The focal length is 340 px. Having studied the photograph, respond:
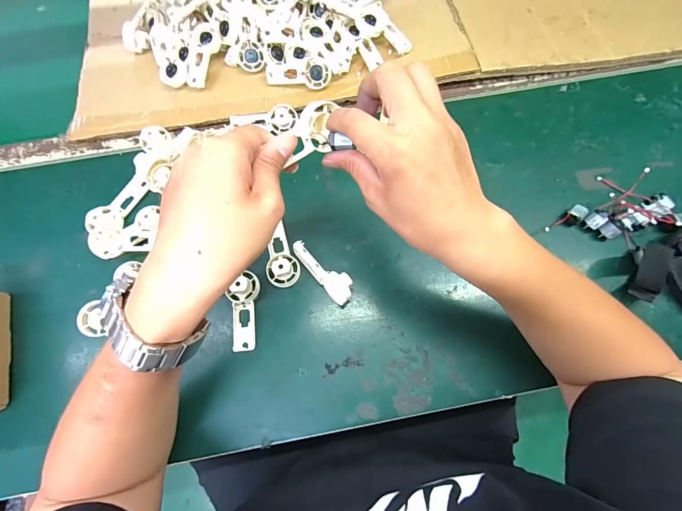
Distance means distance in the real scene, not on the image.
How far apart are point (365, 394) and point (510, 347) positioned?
0.174 metres

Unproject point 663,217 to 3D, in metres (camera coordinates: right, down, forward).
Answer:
(0.389, -0.046, 0.408)

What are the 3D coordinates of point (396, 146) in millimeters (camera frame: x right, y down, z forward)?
(35, -69, 216)

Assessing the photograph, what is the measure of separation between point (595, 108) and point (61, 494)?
73.5 centimetres

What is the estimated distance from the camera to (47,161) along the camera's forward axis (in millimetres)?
471

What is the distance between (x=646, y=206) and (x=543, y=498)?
0.388 meters

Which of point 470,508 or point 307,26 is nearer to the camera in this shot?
point 470,508

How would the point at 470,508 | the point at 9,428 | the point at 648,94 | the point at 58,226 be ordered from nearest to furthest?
the point at 470,508, the point at 9,428, the point at 58,226, the point at 648,94

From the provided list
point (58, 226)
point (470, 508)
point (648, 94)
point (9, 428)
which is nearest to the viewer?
point (470, 508)

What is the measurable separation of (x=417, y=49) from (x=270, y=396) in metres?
0.505

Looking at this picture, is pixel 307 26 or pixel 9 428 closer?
pixel 9 428

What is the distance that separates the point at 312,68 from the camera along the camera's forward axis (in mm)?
466

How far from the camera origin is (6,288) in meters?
0.412

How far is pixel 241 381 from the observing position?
0.386 metres

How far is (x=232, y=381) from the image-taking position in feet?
1.264

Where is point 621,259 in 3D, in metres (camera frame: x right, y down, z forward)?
(0.350, 0.005, 0.423)

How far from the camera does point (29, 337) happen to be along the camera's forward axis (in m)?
0.403

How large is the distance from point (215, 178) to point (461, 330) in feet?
1.047

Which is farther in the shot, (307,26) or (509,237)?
(307,26)

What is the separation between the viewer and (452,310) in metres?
0.401

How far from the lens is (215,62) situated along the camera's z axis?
0.508 meters

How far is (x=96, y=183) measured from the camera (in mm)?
462

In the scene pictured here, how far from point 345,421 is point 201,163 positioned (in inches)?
11.83
